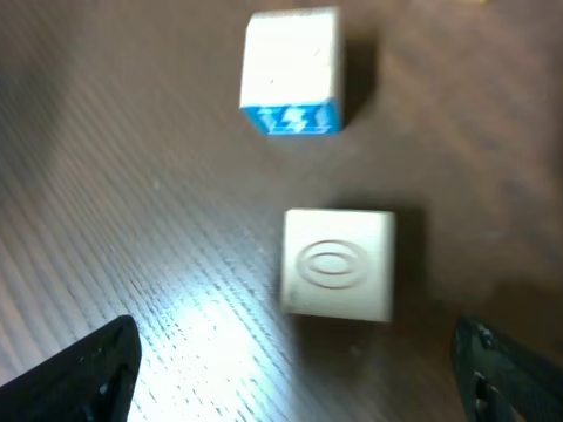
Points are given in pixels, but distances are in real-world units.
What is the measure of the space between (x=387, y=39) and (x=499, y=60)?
4.1 centimetres

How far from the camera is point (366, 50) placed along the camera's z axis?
0.15m

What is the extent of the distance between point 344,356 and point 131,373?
8.0 cm

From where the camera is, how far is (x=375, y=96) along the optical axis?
144 millimetres

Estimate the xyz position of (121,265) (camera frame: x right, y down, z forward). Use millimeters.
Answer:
(-66, 23, 158)

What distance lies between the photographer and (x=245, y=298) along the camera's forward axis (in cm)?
14.4

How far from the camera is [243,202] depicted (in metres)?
0.15

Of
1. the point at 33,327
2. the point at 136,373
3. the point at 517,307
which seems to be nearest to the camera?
the point at 136,373

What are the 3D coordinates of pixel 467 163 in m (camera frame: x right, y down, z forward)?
(0.066, -0.017, 0.132)

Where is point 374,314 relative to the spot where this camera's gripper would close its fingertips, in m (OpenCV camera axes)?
(0.024, -0.006, 0.009)

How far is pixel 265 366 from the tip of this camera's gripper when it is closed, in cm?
4.9

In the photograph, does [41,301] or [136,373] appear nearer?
[136,373]

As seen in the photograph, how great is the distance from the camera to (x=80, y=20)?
0.18 meters

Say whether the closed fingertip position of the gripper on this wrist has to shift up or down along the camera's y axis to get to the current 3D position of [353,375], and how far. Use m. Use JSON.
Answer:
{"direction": "down", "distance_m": 0.023}

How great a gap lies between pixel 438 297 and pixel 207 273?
0.279 feet

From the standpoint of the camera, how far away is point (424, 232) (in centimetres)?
13.3

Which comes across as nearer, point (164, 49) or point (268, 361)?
point (268, 361)

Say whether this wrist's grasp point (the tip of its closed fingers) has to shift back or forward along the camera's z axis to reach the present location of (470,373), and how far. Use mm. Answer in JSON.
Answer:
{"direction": "back", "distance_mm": 26}

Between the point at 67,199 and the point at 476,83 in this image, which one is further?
the point at 67,199

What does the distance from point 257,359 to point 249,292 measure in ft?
0.08

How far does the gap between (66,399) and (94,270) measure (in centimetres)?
10.9

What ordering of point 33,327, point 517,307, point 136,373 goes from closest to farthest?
point 136,373
point 517,307
point 33,327

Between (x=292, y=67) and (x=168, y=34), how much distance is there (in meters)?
0.08

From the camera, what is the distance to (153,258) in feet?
0.51

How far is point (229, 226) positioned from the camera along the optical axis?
15.0 centimetres

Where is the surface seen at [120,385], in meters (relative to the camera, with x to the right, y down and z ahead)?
(-0.029, 0.032, 0.070)

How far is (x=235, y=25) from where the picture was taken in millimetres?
162
